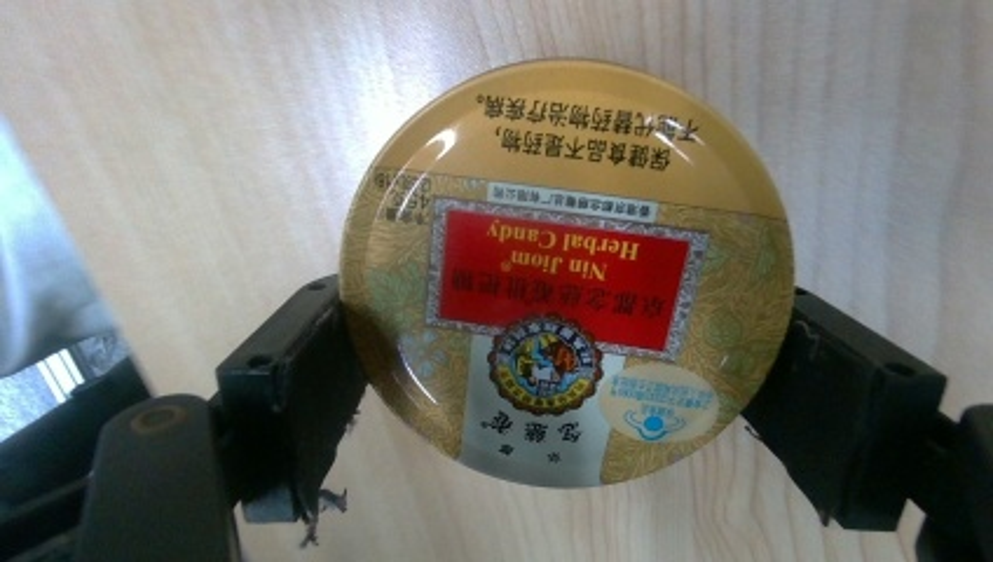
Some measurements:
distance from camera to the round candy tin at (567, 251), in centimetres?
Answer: 7.6 centimetres
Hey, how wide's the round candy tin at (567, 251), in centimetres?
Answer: 6.9 centimetres
